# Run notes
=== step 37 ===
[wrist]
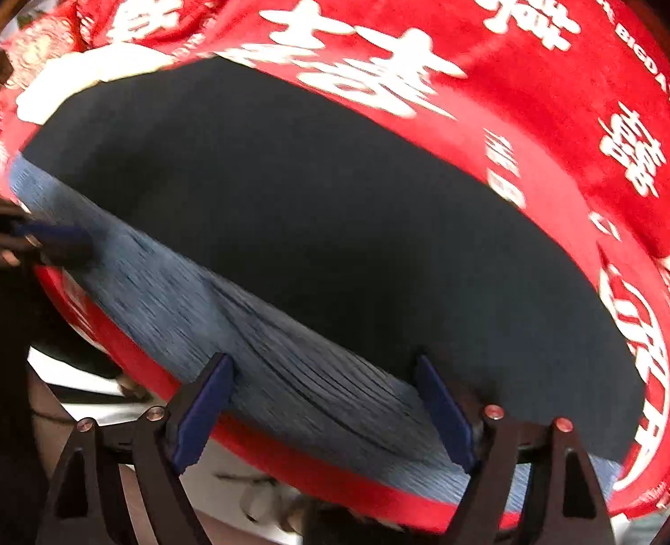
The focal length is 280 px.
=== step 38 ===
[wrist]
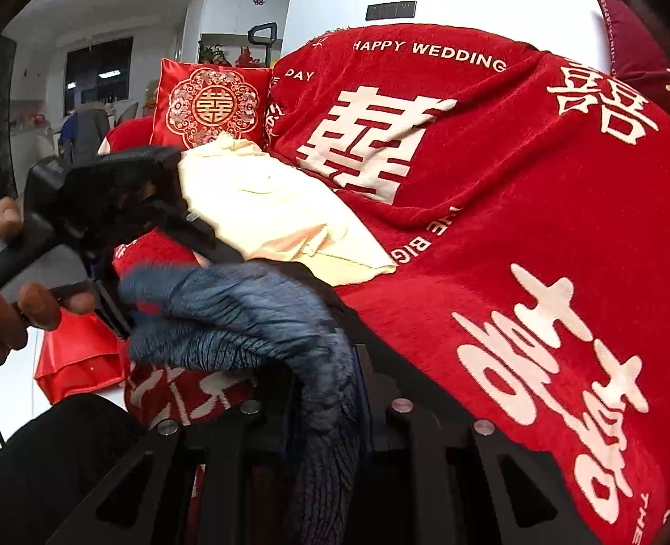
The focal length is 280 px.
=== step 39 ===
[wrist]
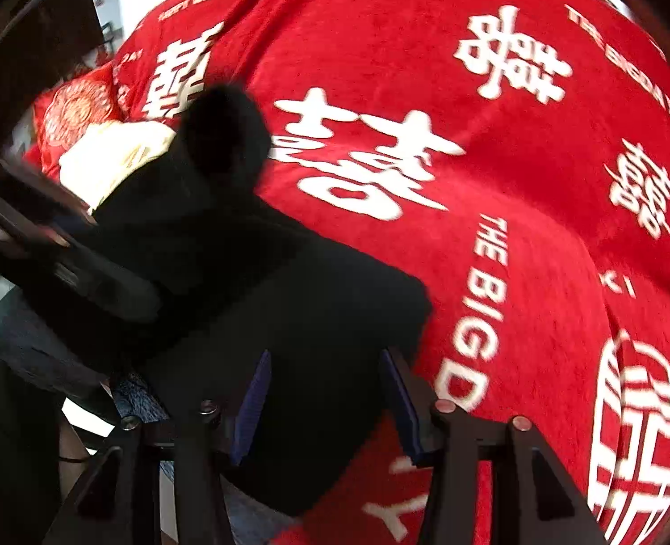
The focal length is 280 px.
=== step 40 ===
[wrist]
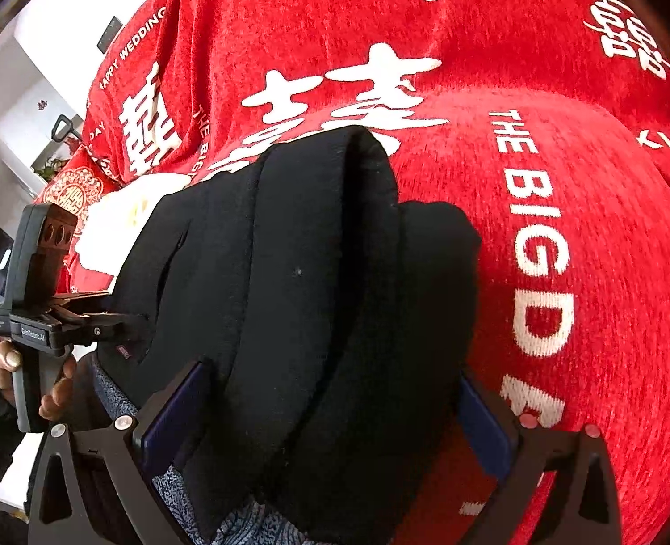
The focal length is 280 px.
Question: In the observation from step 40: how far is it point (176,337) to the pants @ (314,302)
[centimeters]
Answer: About 9.1 centimetres.

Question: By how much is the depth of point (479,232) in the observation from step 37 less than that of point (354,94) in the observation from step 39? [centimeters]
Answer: 28.2 centimetres.

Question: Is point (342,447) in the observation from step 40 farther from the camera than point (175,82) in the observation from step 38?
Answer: Nope.

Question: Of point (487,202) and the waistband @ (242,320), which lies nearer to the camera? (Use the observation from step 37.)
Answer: The waistband @ (242,320).

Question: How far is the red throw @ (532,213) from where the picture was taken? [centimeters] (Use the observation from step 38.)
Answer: About 35.2 centimetres.

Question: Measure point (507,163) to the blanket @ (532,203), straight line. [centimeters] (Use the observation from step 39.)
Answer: About 7.7 centimetres.

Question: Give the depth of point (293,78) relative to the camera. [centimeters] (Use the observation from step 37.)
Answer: About 23.3 centimetres.

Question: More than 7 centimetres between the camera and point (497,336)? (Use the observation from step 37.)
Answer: Yep.

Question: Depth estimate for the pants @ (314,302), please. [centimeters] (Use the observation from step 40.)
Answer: About 9.1 centimetres.

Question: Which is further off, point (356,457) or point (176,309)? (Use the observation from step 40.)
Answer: Point (176,309).

